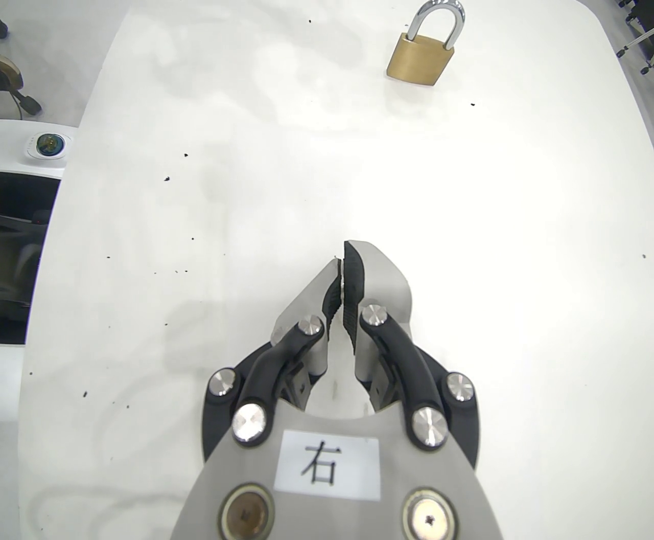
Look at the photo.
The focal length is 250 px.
[request] How far into the scene is the brass padlock seen at x=421, y=50, counting from the camera, in cm?
[reply] About 18.4 cm.
[request] Check if the spot at x=340, y=111 is closer to camera than the spot at x=122, y=162.
[reply] nope
[request] How far away from the viewer does the spot at x=325, y=207 sit, in cm?
[reply] I'd say 16.8 cm.
[request] Measure how much further back the spot at x=412, y=41 is relative to the spot at x=523, y=426. Give it in cm.
[reply] 2.6 cm farther.
[request] i need the depth for the spot at x=574, y=410
Give it in cm.
[reply] Approximately 16.5 cm.
